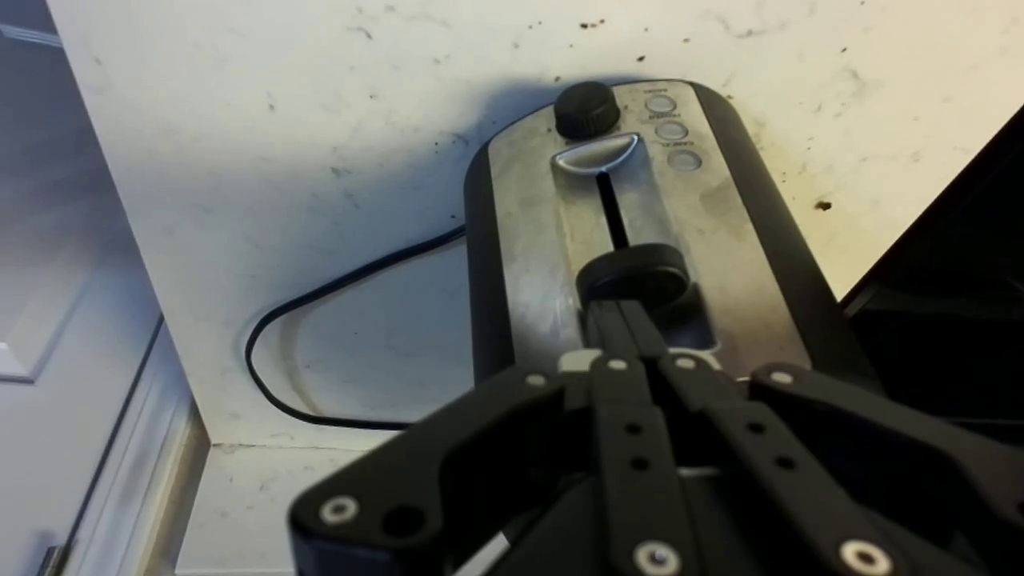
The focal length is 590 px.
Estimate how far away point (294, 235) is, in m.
0.35
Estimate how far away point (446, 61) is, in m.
0.28
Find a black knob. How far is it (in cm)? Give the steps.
Position in the image: (586, 110)
Edges: (555, 121), (616, 100)
Size in the image = √((616 - 555)² + (121 - 100)²) = 65 px
True size ≈ 2.7 cm
Distance = focal length × true size / size in the image = 590 × 2.7 / 65 = 24.5 cm
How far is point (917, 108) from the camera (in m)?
0.32
